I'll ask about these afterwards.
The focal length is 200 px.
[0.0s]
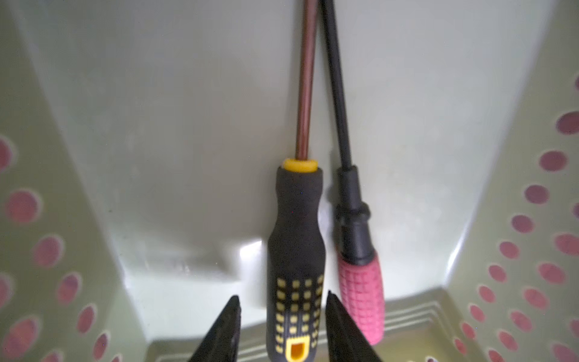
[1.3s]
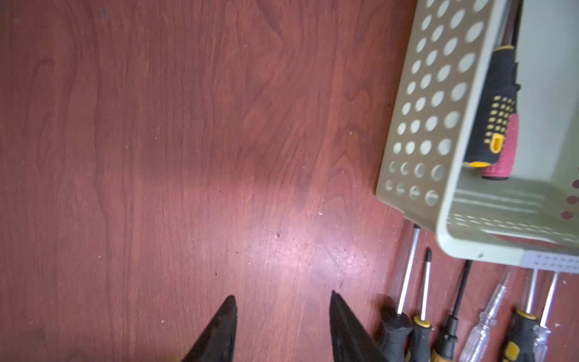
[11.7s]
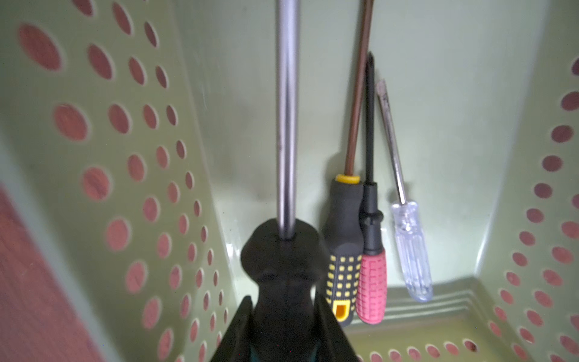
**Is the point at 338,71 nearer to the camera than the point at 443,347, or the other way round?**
the point at 338,71

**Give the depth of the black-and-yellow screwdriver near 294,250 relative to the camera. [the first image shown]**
84 mm

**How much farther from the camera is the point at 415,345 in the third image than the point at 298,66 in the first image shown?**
85 mm

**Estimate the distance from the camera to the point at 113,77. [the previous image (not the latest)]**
158 mm

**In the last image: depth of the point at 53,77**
49 mm

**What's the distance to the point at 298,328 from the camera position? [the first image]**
91 mm

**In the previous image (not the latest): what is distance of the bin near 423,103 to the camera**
143 mm

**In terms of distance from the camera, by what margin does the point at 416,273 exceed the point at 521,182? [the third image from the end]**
33 mm

